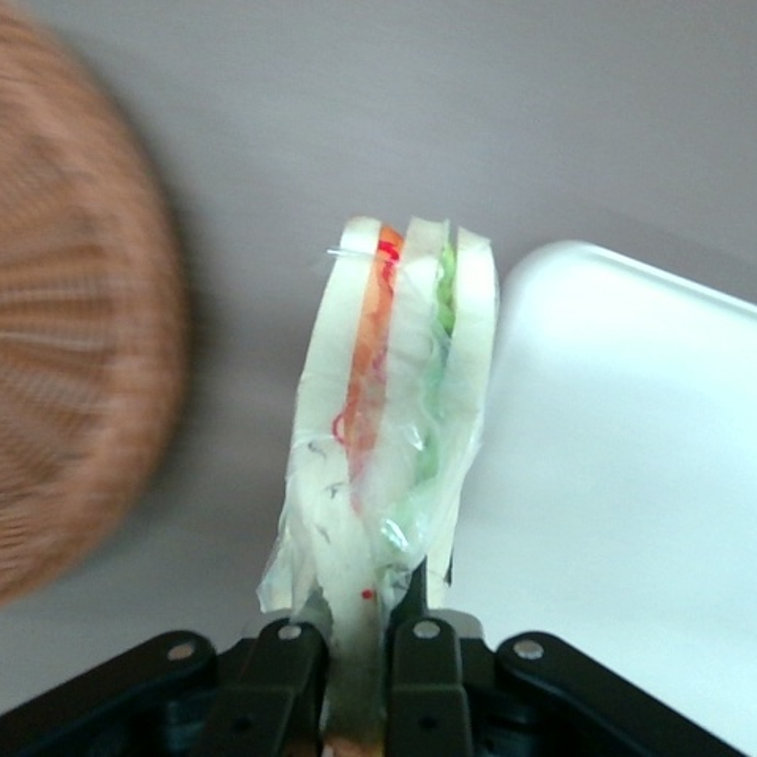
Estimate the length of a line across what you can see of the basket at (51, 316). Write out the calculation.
Real span ≈ 22.2 cm
Opposite edges: (49, 41), (49, 579)
Span in the image = 579 - 41 = 538 px
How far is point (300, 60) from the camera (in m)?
0.274
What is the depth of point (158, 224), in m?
0.244
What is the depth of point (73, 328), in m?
0.286
